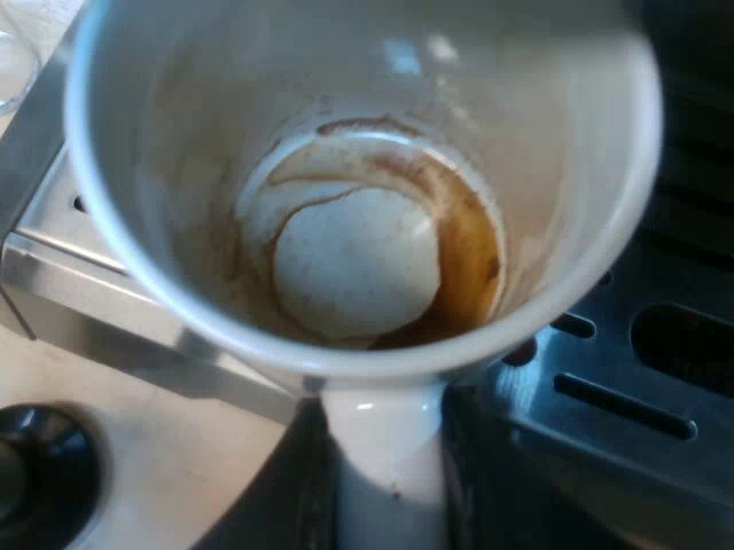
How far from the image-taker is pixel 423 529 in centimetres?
9.7

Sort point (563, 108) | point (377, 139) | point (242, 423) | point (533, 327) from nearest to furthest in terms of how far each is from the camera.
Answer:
1. point (533, 327)
2. point (563, 108)
3. point (377, 139)
4. point (242, 423)

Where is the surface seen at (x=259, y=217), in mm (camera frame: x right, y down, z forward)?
(-26, -16, 154)

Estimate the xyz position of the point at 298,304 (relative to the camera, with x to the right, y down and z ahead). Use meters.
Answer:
(-0.018, 0.004, 0.157)

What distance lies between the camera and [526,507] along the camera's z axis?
3.07 inches

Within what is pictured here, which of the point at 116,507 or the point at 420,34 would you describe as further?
the point at 116,507

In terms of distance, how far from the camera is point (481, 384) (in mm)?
183

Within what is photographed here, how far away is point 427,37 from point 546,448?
0.106 m

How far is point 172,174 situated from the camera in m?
0.122

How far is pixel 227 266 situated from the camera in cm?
14.5

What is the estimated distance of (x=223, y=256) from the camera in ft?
0.472

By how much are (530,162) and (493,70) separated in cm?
1.9

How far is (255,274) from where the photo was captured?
15.3 cm

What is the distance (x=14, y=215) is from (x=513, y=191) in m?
0.140

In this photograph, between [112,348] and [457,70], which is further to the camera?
[112,348]

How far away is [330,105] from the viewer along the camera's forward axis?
0.491 feet

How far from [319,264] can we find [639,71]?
3.25 inches

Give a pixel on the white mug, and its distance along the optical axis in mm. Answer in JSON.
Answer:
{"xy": [354, 262], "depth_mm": 160}
